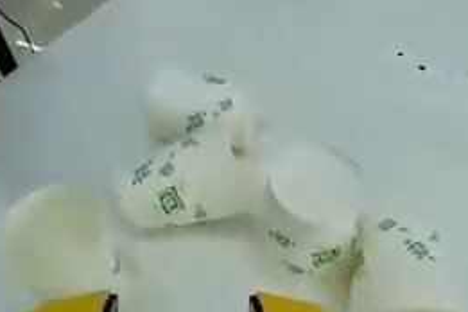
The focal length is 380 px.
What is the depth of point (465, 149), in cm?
27.4
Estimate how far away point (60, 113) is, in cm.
42.4
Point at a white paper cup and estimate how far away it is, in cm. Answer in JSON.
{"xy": [196, 182], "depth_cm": 24.8}
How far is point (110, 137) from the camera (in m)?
0.377
